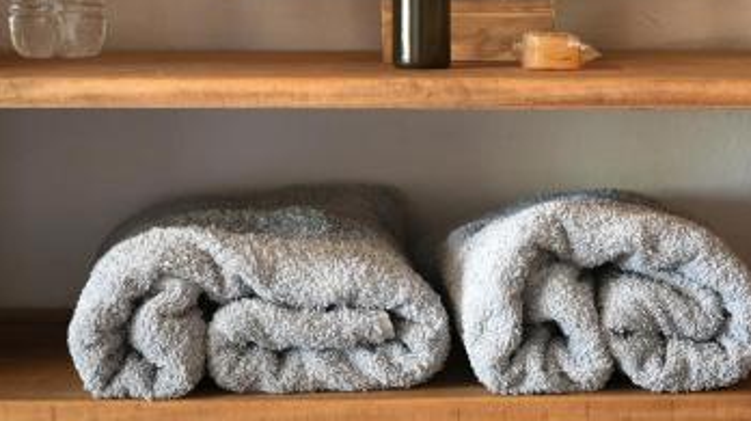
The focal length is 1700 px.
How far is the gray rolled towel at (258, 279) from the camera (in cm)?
151.3
